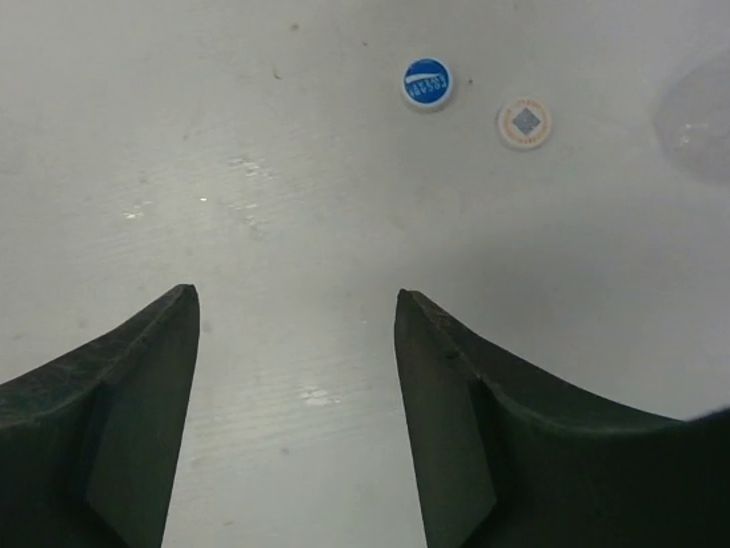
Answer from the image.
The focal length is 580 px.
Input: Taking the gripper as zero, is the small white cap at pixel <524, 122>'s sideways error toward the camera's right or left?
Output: right
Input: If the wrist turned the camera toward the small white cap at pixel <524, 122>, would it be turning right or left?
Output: right
